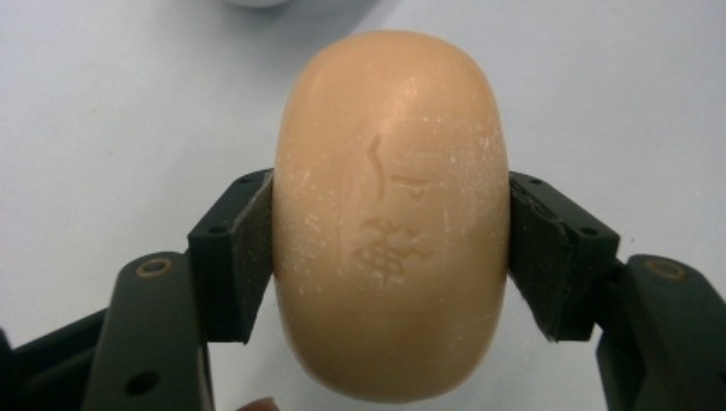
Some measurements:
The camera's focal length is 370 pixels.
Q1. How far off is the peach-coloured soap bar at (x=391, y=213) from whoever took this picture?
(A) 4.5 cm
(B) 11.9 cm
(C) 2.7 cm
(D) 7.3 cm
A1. D

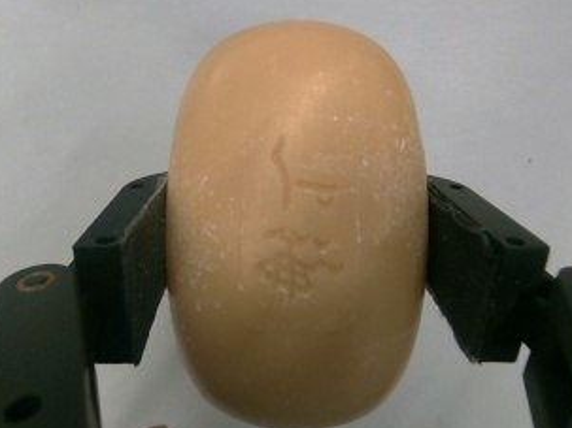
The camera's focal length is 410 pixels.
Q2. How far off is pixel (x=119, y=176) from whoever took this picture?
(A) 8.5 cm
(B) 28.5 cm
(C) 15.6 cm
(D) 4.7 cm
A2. C

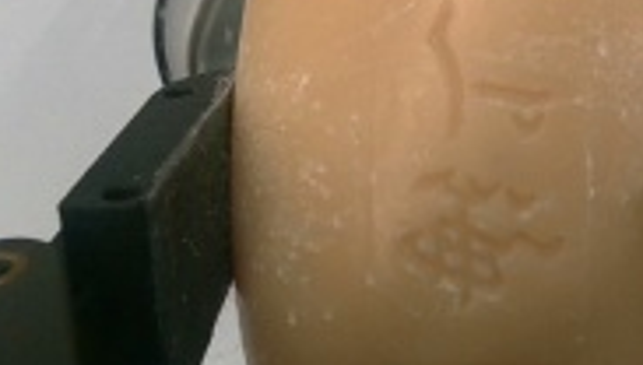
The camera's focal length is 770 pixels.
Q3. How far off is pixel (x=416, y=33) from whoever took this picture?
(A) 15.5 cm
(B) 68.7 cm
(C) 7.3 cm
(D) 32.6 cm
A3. C

